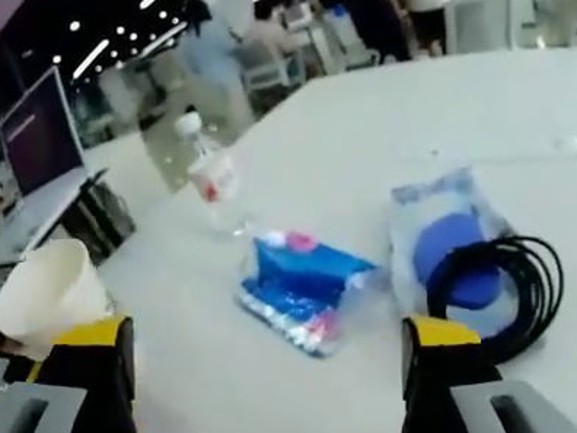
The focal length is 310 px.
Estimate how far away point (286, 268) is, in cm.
28.5
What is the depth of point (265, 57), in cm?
275.6
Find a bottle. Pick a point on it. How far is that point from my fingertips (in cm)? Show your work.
Where the fingertips would meet: pixel (291, 312), depth ≈ 12.8 cm
Bottle: pixel (212, 171), depth ≈ 38.0 cm
Ahead = object depth − fingertip depth = 38.0 − 12.8 = 25.2 cm
Right of the fingertips ≈ -7.8 cm
Down from the fingertips ≈ -7.4 cm
Total distance = √(ahead² + right² + down²) = √(25.2² + (-7.8)² + (-7.4)²) = 27.4 cm
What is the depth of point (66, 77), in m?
4.25
